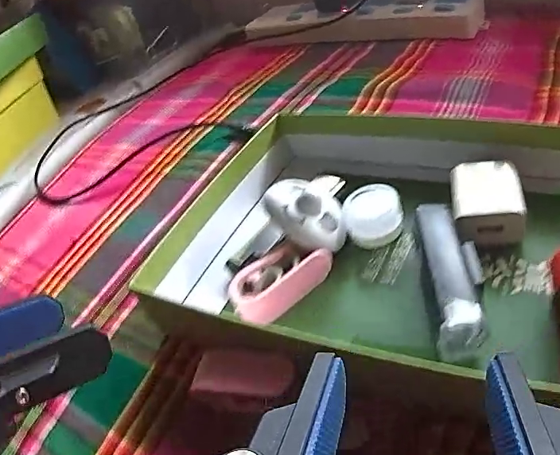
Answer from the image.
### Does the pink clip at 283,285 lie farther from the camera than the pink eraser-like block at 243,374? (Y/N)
Y

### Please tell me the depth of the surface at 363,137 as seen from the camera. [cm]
27.8 cm

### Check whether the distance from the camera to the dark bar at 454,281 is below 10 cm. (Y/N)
N

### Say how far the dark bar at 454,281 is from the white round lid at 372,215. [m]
0.068 m

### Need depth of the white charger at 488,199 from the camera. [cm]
20.7 cm

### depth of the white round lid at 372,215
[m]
0.230 m

